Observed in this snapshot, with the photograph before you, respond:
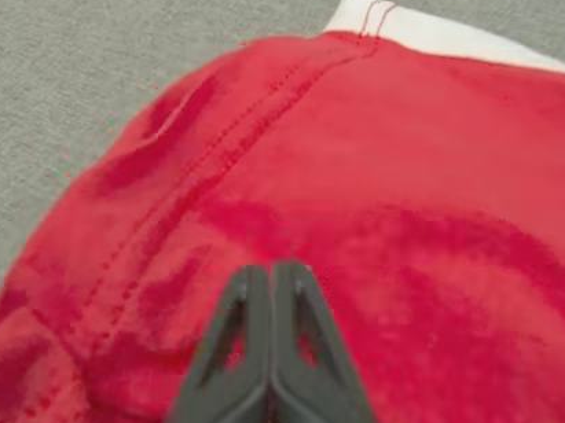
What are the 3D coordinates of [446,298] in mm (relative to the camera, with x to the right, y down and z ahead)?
(26, 14, 110)

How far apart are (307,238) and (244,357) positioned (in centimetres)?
3.9

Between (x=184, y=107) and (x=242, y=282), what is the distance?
5.6cm

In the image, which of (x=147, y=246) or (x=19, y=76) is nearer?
(x=147, y=246)

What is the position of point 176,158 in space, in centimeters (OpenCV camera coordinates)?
(-2.1, -1.0, 13.3)

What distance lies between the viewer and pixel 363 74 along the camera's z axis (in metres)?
0.151

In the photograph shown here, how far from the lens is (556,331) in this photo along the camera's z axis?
0.104 meters

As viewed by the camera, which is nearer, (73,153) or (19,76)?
(73,153)

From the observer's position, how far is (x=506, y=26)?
0.769ft

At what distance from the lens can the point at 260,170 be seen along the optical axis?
13.0cm

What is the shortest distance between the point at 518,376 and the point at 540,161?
1.94 inches

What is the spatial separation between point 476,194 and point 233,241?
0.143ft

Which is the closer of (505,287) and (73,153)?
(505,287)

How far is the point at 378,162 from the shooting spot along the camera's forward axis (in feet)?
0.426

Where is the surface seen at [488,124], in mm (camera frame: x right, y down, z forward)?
(42, -18, 141)

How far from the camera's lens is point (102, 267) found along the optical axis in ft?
0.381

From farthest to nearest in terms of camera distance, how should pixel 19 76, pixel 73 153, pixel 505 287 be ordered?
pixel 19 76, pixel 73 153, pixel 505 287

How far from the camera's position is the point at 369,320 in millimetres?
110

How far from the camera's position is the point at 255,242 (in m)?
0.119

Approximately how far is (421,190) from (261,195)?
0.094ft

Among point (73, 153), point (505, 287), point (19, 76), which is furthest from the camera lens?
point (19, 76)

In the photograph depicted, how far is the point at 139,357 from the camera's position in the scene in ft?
0.346
